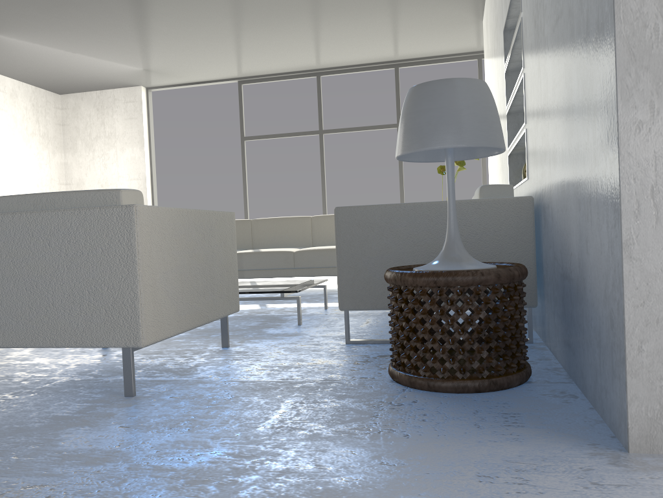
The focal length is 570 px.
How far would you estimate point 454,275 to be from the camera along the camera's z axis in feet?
5.39

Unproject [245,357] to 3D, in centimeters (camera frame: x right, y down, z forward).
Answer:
(-35, 43, 230)

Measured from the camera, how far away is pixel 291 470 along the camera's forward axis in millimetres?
1166

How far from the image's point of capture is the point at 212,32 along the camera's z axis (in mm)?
5598

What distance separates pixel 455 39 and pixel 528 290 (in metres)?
4.59

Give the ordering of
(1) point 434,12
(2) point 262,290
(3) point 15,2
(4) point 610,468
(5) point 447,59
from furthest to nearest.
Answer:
(5) point 447,59
(1) point 434,12
(3) point 15,2
(2) point 262,290
(4) point 610,468

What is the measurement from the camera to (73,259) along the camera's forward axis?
179cm

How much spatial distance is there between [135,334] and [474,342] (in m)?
1.02

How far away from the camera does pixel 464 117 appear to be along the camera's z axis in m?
1.69

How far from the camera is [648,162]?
45.2 inches

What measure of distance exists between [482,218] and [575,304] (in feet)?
2.29

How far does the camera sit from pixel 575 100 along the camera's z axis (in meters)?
1.54

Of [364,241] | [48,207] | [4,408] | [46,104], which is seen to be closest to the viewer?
[4,408]

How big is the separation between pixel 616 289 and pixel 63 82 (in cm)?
734

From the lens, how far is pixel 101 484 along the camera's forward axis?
1.14m

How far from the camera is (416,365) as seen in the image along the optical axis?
68.4 inches

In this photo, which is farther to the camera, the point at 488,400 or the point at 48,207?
the point at 48,207

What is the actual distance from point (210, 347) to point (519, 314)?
4.53 feet

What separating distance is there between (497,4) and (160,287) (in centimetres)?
316

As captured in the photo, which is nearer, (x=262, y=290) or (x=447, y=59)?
(x=262, y=290)

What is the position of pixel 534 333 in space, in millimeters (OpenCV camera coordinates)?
(893, 372, 2526)

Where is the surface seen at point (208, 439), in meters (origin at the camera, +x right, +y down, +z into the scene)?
(-0.29, 0.45, 1.37)

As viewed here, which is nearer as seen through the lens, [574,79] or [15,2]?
[574,79]
